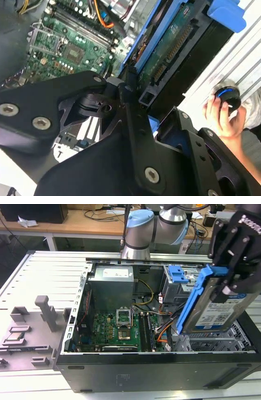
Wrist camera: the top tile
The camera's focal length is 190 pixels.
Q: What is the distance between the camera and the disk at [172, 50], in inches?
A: Looks like 4.2 inches.
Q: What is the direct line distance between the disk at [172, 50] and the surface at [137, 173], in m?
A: Roughly 0.074 meters.
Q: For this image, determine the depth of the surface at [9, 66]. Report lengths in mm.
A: Somewhere near 382 millimeters.
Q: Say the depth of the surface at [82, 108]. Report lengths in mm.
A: Roughly 103 millimeters.
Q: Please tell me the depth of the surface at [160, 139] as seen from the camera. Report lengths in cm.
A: Approximately 12.3 centimeters.
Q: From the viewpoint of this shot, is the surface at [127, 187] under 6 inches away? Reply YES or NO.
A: YES
